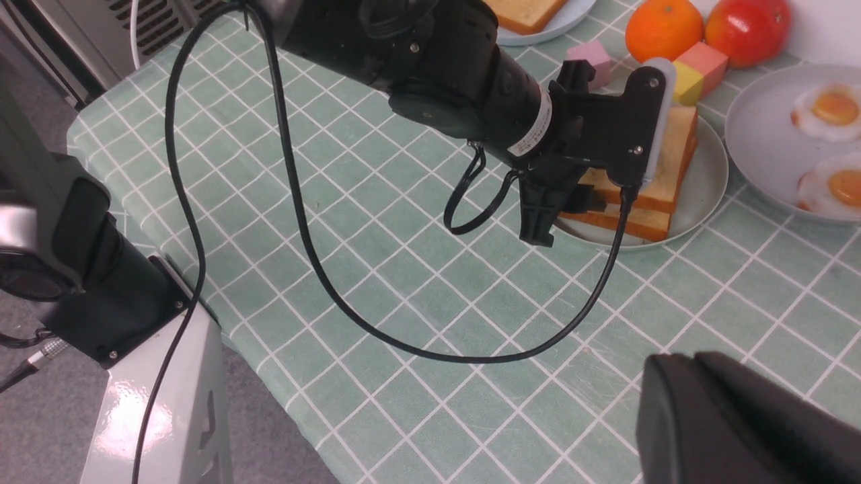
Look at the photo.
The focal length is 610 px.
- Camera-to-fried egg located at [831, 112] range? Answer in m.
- About 0.585m.
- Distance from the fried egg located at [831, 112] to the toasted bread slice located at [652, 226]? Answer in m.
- About 0.223m.
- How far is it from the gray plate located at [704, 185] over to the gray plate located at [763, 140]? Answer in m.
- About 0.082m.
